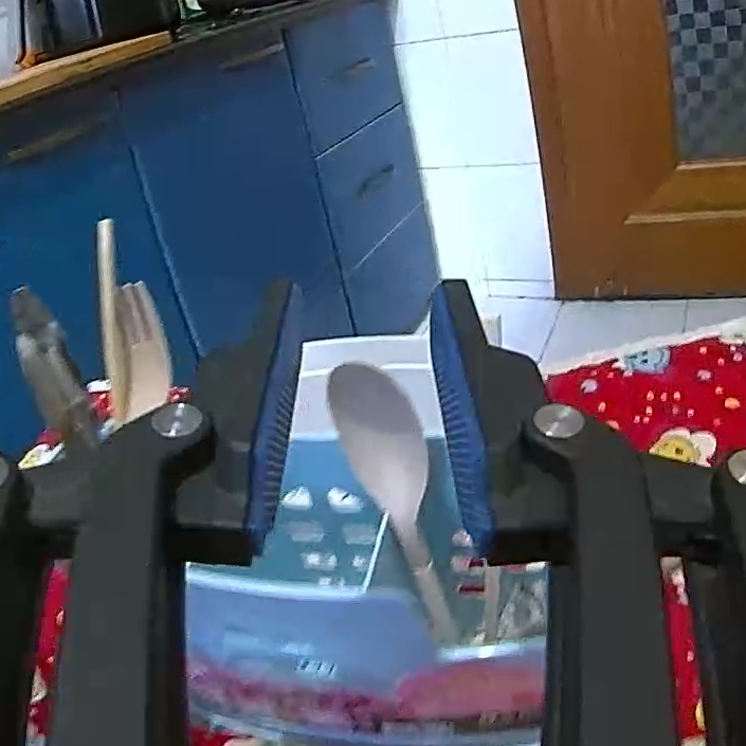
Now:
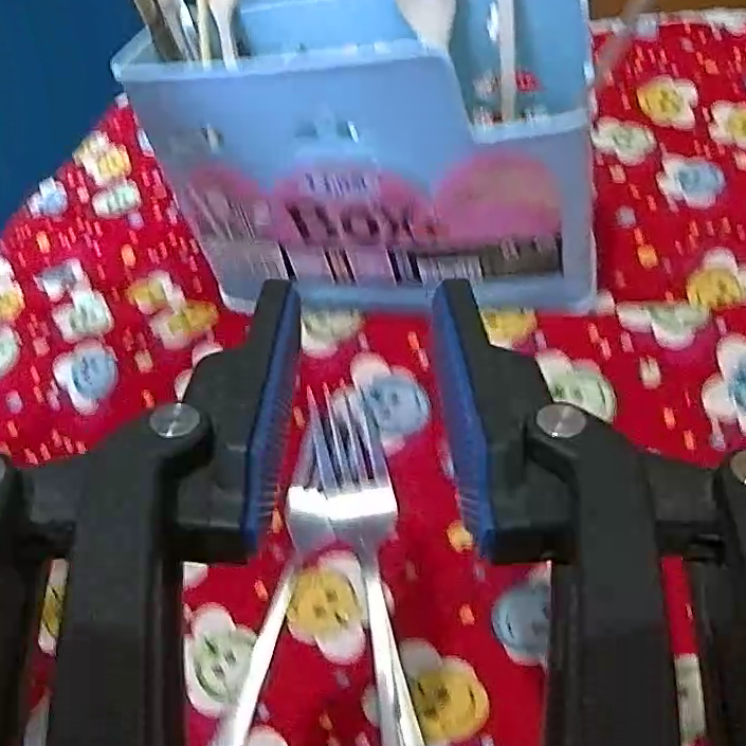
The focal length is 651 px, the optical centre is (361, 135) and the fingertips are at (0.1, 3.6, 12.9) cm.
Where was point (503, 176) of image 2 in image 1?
[473, 678]
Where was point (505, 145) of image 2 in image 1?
[473, 662]
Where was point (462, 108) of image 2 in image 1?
[426, 637]
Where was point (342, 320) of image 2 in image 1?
out of view
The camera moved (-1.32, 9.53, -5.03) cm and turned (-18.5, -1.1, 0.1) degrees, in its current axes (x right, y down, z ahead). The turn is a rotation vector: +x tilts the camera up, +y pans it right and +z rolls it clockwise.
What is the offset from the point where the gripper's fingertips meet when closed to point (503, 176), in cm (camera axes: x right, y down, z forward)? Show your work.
In image 1: (473, 678)
Lens distortion: too large to triangulate
Depth by eye ≈ 23.7 cm
Right of the camera = (x - centre x) × depth / focal length = (503 - 361) × 23.7 / 651 = 5.2 cm
Down from the camera = (y - centre y) × depth / focal length = (176 - 135) × 23.7 / 651 = 1.5 cm
From the fingertips = (right, down, depth) - fingertips = (5.2, 1.5, 23.7) - (0.1, 3.6, 12.9) = (5.1, -2.1, 10.8) cm
Between the fingers? no
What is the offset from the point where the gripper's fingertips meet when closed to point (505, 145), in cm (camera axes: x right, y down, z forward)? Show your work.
In image 1: (473, 662)
Lens distortion: too large to triangulate
Depth by eye ≈ 22.9 cm
Right of the camera = (x - centre x) × depth / focal length = (505 - 361) × 22.9 / 651 = 5.1 cm
Down from the camera = (y - centre y) × depth / focal length = (145 - 135) × 22.9 / 651 = 0.4 cm
From the fingertips = (right, down, depth) - fingertips = (5.1, 0.4, 22.9) - (0.1, 3.6, 12.9) = (5.0, -3.2, 10.0) cm
Between the fingers? no
